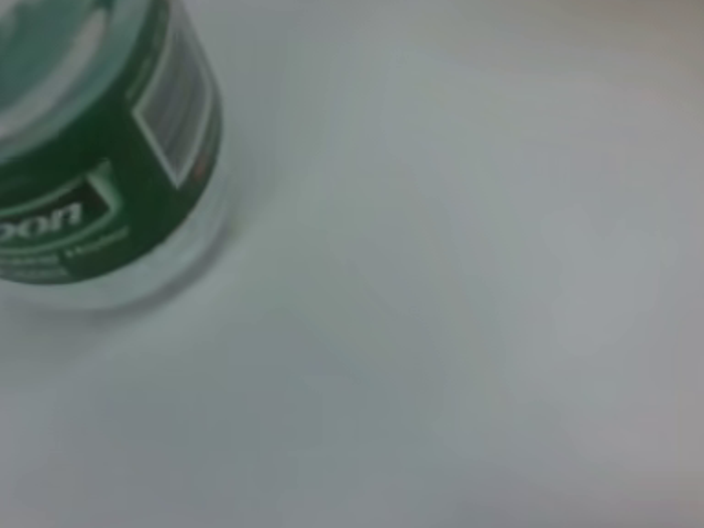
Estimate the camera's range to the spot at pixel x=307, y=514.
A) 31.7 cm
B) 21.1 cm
B
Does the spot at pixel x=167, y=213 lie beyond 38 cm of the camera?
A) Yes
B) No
B
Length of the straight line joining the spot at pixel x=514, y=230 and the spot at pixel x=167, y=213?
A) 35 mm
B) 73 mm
B
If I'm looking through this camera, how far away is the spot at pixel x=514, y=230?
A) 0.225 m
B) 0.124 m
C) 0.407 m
A
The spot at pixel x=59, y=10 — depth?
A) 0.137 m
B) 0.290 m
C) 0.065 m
A
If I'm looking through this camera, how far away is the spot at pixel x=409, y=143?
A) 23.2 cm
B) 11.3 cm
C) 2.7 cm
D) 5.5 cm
A
